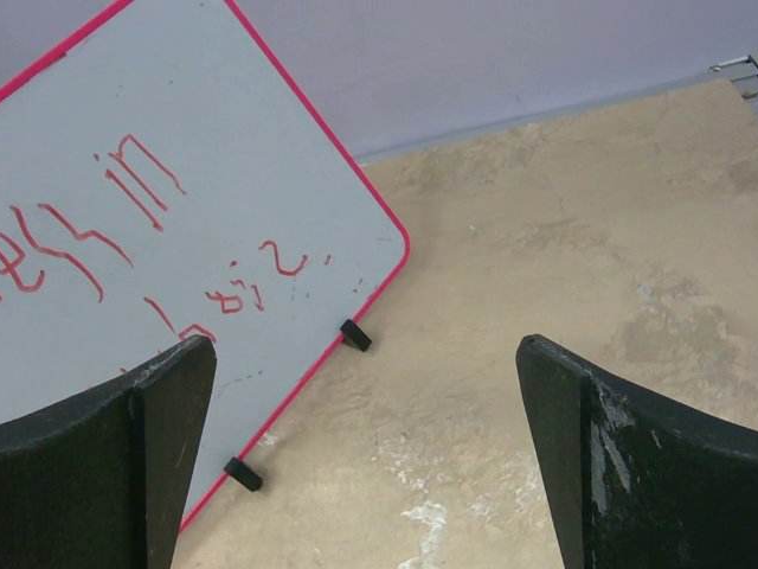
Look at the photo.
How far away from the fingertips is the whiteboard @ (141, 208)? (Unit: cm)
27.7 cm
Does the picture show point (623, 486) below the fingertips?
yes
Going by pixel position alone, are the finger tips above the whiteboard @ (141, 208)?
no
